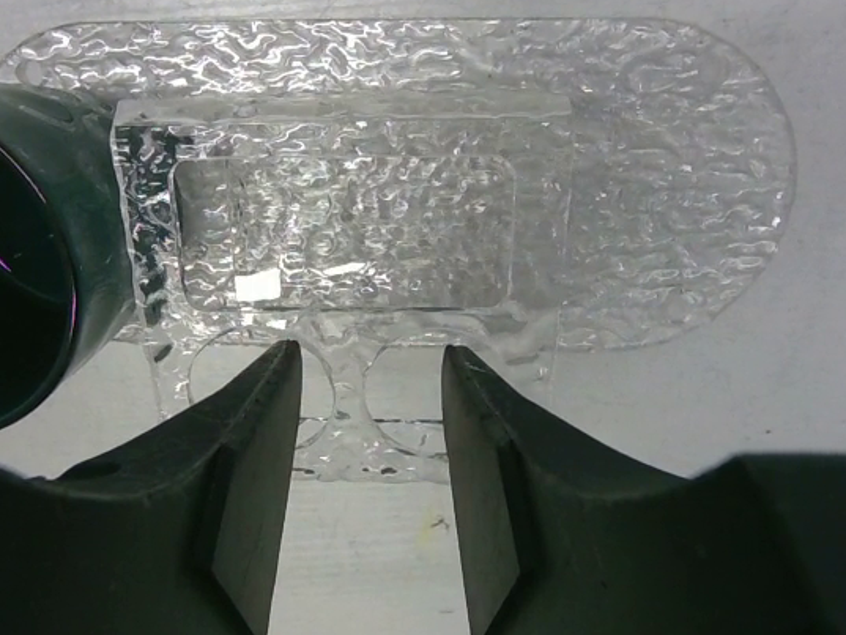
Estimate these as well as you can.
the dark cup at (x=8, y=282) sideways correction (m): left by 0.132
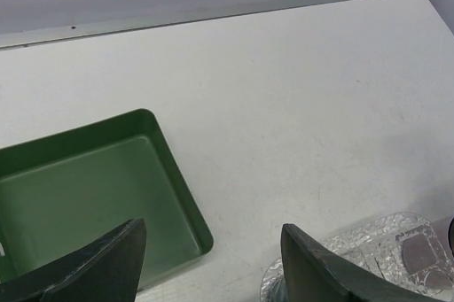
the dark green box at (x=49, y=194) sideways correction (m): left by 0.197
